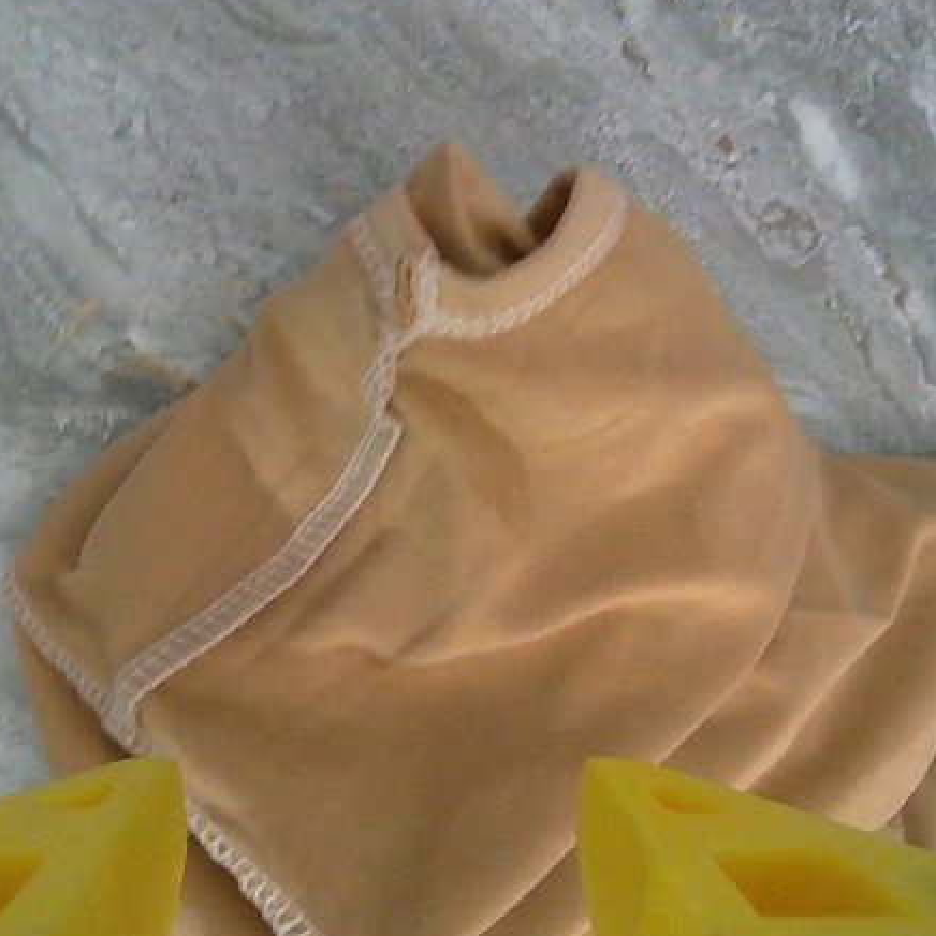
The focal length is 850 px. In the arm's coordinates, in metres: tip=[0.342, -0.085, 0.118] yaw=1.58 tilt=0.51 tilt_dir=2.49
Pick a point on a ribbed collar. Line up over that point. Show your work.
Ribbed collar: pixel (531, 273)
Spot straight below the gripper: (273, 673)
Error right in the picture: about 0.035 m
Error up in the picture: about 0.066 m
Picture right, in the arm's axes = (cos(yaw), sin(yaw)) = (cos(1.58), sin(1.58)) = (-0.009, 1.000)
Picture up, in the arm's axes = (-sin(yaw), cos(yaw)) = (-1.000, -0.009)
Move = error right * picture right + error up * picture up = 0.035 * (-0.009, 1.000) + 0.066 * (-1.000, -0.009) = (-0.066, 0.034) m
Goal = tip + move = (0.342, -0.085) + (-0.066, 0.034) = (0.276, -0.051) m
Length of the move = sqrt((-0.066)^2 + 0.034^2) = 0.074 m
Lined up already (within 0.02 m)? 0.074 >= 0.02, so no
